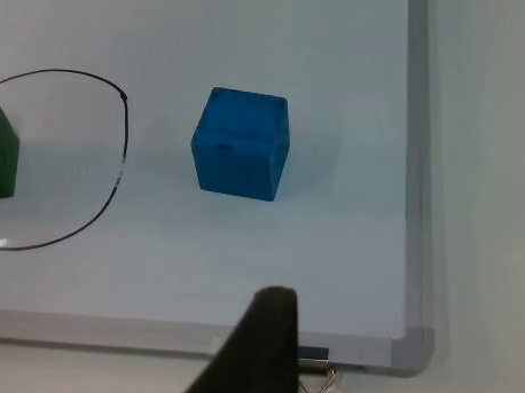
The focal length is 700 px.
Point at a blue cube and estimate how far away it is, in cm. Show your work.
Pixel: (241, 142)
Endpoints: (232, 194), (249, 91)
Apparent span = √((249 - 232)² + (194 - 91)²) = 104 px
True span ≈ 6.9 cm
Depth = focal length · true span / apparent span = 700 · 6.9 / 104 = 46.4 cm
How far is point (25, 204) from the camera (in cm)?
45.9
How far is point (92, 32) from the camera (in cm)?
56.8
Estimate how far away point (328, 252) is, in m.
0.436
